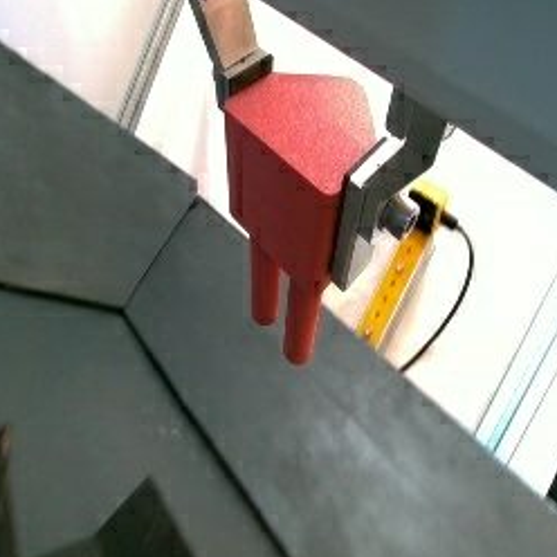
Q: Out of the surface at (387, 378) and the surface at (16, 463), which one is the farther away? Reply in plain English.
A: The surface at (387, 378) sits farther back.
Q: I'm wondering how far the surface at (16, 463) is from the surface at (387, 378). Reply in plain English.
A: Looks like 0.349 m.
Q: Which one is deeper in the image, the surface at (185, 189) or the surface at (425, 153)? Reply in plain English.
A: The surface at (185, 189) is farther.
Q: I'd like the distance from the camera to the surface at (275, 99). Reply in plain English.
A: The camera is 0.132 m from the surface at (275, 99).
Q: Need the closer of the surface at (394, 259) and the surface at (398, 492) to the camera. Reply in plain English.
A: the surface at (398, 492)
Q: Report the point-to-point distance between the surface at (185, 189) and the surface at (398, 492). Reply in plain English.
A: Straight line: 0.473 m.
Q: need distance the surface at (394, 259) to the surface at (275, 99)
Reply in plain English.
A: Just about 0.399 m.
